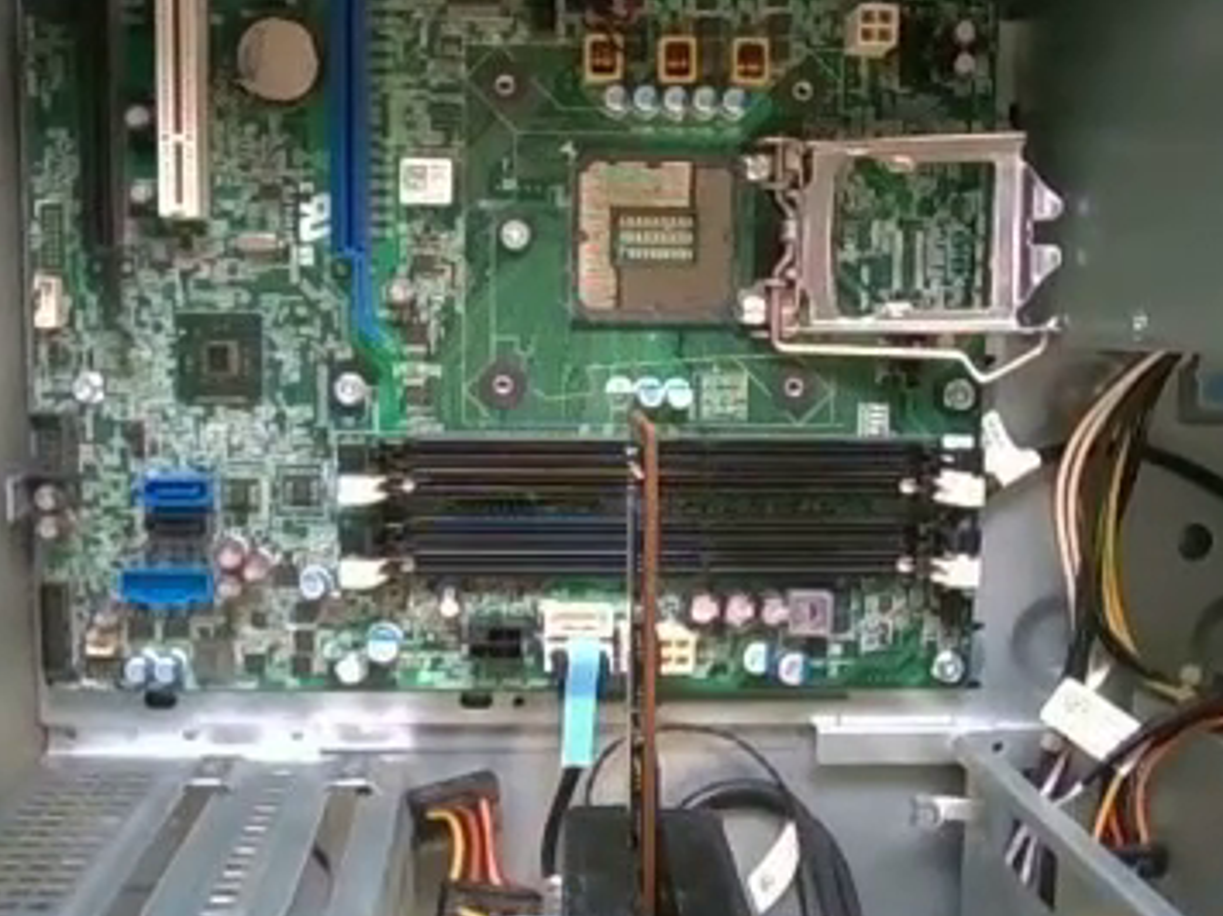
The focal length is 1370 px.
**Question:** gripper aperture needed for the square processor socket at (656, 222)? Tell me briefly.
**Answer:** Around 1.6 in, I'd say.

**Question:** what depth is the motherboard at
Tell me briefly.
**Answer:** Looks like 13.3 in.

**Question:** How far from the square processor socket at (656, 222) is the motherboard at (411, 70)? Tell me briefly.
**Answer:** 2.8 in or so.

